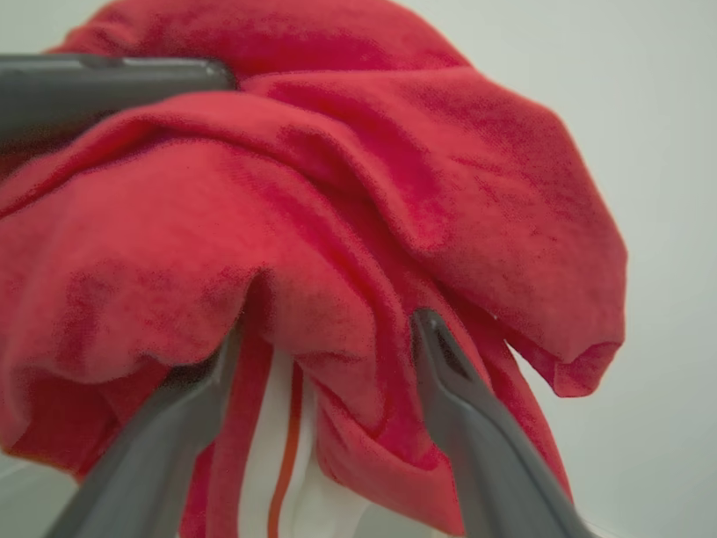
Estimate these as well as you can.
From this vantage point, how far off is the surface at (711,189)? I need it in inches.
19.0 inches
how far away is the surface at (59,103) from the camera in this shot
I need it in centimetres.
8.3 centimetres
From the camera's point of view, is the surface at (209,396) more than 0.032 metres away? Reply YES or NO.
YES
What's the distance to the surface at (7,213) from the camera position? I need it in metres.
0.083 metres
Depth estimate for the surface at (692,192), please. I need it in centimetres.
49.4 centimetres
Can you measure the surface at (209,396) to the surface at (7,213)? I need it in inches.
2.2 inches
